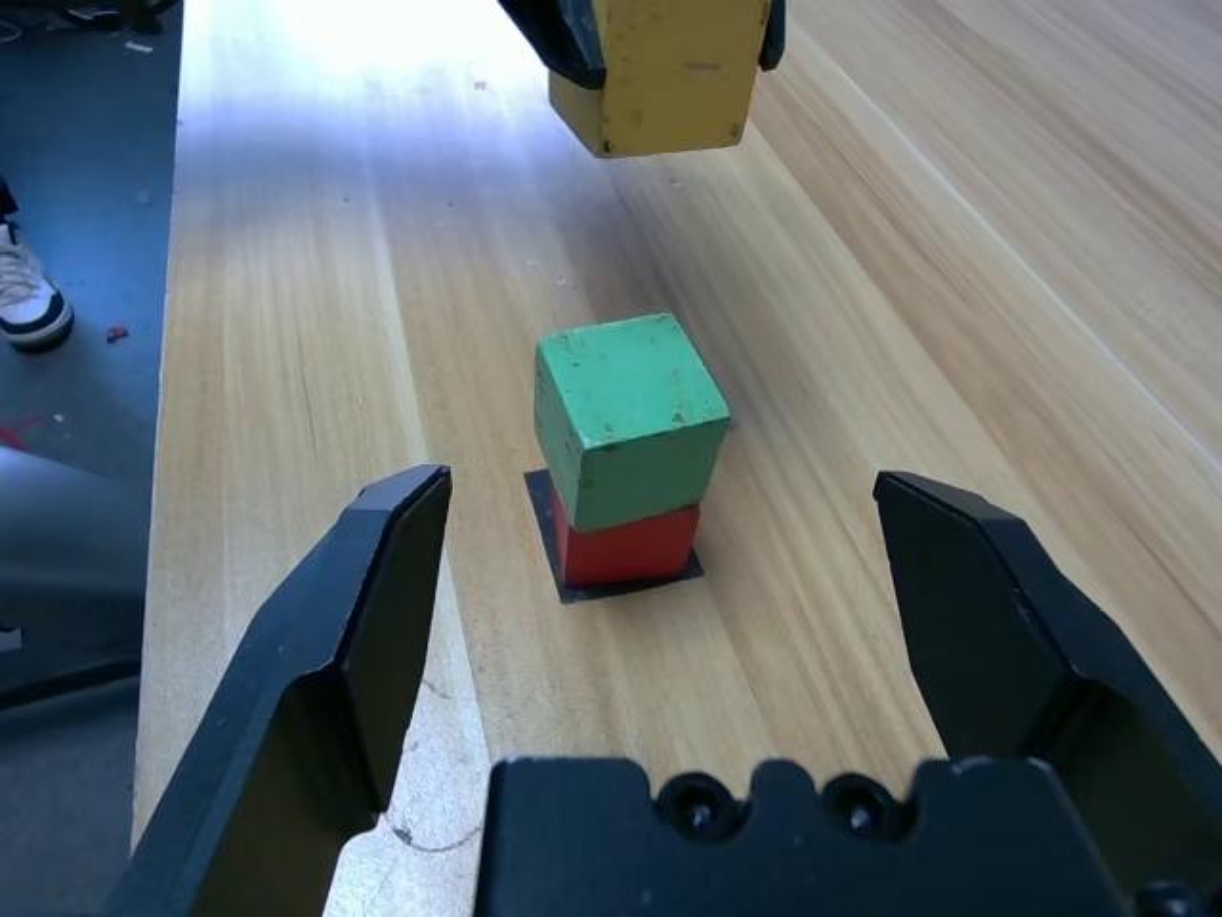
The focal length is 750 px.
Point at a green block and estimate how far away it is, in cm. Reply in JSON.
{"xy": [631, 405], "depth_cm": 19.1}
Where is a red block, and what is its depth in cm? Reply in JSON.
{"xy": [646, 549], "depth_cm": 22.7}
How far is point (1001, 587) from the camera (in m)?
0.097
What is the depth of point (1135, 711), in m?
0.079
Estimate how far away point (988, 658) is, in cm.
9.9
